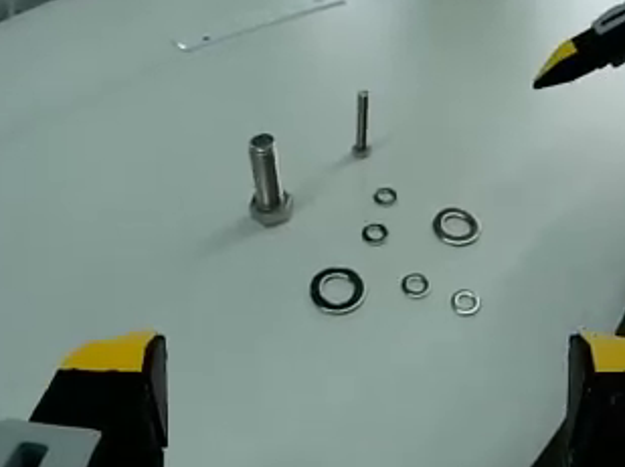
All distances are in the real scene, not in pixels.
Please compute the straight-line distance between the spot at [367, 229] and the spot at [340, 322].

Roughly 80 mm in a straight line.

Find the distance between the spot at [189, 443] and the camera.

That's 215 mm.

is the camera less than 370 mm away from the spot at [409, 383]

yes

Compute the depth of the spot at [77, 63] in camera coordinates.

About 530 mm.

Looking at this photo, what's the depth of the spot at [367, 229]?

Depth: 316 mm.

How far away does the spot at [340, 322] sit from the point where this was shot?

About 267 mm from the camera.

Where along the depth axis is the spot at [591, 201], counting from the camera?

About 324 mm.

